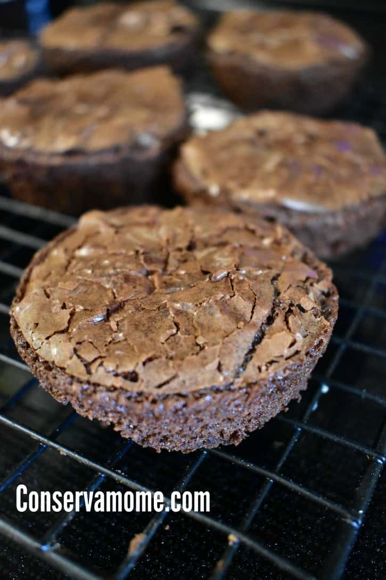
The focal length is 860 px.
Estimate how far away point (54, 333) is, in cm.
19.3
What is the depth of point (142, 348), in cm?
18.7
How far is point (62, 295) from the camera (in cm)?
20.1
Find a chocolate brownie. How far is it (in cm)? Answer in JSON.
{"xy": [175, 322], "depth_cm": 19.2}
